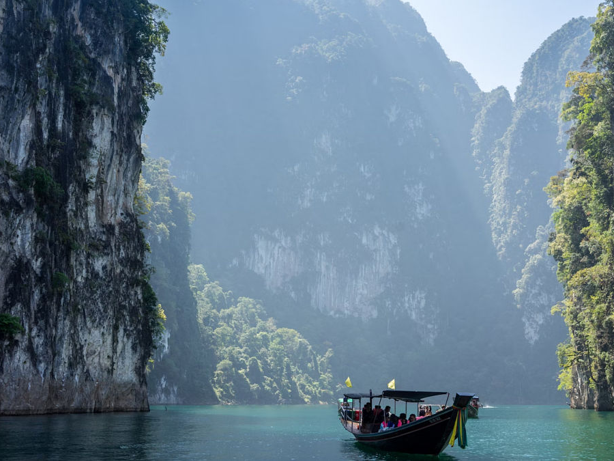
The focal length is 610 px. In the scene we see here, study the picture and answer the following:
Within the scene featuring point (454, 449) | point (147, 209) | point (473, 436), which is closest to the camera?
point (454, 449)

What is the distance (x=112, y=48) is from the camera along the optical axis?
47.9 meters

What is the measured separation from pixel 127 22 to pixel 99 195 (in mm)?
15171

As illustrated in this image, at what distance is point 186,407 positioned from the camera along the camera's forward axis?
76129 mm

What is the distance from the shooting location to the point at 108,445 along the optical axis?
74.6 ft

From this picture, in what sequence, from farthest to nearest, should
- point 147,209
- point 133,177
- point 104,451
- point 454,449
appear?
point 147,209, point 133,177, point 454,449, point 104,451

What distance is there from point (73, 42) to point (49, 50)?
3.67 metres

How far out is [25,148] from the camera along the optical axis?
119ft

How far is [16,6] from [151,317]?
2647 centimetres

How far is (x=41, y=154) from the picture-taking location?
3779 centimetres

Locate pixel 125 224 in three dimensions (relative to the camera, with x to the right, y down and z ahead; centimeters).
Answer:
(-1466, -49, 5017)

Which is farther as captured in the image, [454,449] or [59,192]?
[59,192]

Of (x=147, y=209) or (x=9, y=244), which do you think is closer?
(x=9, y=244)

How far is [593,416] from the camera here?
1707 inches

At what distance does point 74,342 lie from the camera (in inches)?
1611

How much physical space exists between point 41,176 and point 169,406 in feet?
156

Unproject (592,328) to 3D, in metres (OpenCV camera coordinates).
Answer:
(24.46, 8.42, 50.74)

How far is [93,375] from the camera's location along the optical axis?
4348cm

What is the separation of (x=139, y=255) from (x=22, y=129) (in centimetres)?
1752

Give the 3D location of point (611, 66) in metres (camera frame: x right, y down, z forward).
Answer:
(25.64, -13.78, 49.76)

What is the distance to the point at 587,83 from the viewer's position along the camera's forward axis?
51134 millimetres

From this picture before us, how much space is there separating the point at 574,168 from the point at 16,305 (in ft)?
162

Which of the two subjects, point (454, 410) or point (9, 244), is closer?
point (454, 410)
